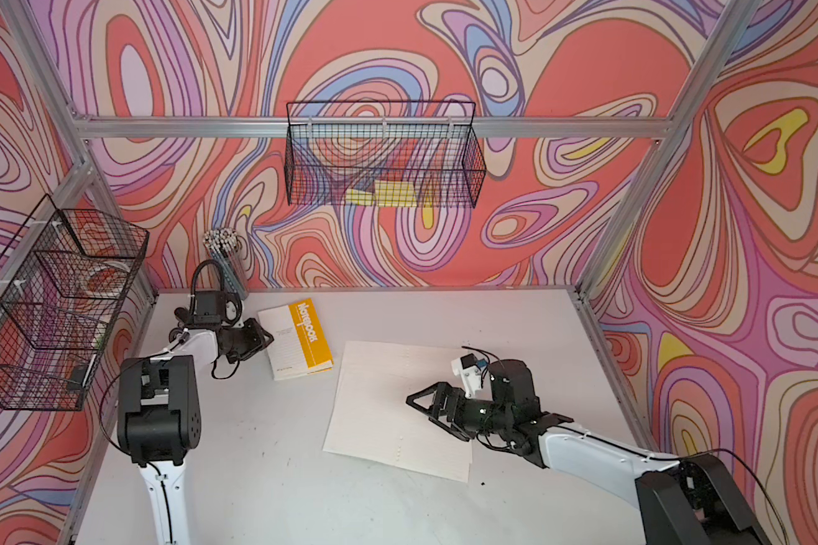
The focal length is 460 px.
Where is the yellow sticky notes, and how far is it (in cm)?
(382, 194), 83.7 cm
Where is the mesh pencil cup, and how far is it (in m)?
(224, 243), 1.067 m
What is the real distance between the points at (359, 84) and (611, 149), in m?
0.56
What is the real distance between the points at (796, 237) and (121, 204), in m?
1.25
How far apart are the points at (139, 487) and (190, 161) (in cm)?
69.4
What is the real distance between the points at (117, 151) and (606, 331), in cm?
123.6
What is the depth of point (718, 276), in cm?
81.5
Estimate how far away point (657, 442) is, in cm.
98.6
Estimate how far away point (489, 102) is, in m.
0.91
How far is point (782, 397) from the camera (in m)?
0.70
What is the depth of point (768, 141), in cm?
72.0
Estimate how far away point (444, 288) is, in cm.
125.1
